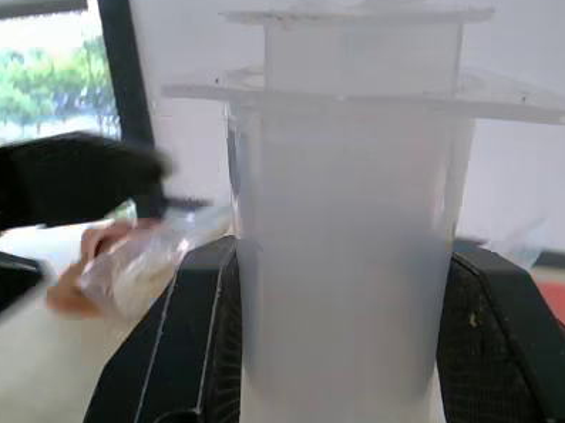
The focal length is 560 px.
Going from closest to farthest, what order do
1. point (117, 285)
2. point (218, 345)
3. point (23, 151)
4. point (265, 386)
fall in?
point (218, 345) → point (265, 386) → point (23, 151) → point (117, 285)

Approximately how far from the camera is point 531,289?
75 millimetres

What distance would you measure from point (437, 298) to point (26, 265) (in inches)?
3.17

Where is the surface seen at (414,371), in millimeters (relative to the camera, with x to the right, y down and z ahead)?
(21, 25, 88)

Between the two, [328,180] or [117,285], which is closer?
[328,180]

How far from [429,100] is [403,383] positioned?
4.3cm

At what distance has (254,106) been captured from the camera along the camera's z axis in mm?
79

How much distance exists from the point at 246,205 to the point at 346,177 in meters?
0.02

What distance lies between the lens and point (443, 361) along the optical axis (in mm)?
89

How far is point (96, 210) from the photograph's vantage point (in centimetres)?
17.0

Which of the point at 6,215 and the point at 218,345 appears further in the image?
the point at 6,215

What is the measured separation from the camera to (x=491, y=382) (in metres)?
0.07

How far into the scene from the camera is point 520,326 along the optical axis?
0.07m

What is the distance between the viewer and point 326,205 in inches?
3.11

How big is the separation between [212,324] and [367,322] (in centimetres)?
2.5

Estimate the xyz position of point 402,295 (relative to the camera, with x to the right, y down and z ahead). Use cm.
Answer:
(1.7, 1.2, 8.3)

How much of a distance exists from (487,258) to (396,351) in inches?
0.76

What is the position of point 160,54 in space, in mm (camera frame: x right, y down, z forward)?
(-181, -231, 827)

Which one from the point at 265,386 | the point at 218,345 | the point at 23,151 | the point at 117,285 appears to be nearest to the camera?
the point at 218,345

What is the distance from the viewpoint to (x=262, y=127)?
7.9 centimetres

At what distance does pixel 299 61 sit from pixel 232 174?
0.02m

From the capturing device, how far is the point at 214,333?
0.227 ft

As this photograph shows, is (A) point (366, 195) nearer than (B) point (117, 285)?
Yes
